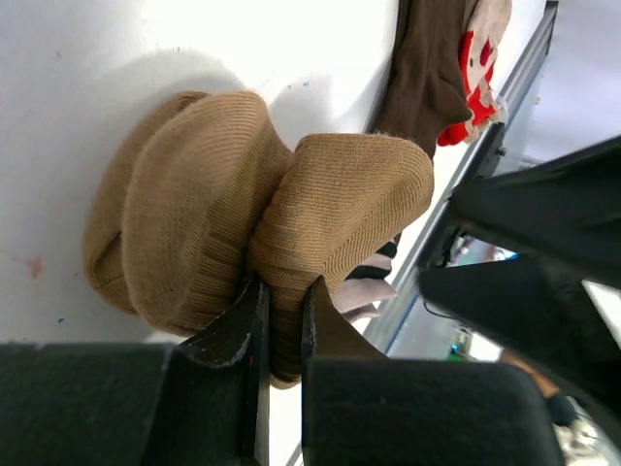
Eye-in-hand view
| lateral correction for the brown sock at column 208, row 174 | 2.1 centimeters to the left |
| the tan sock at column 352, row 189 offset from gripper (L/R) | 1.9 centimeters to the right |
| remaining stroke from the jaw tips to the tan sock at column 352, row 189 | 0.5 centimeters |
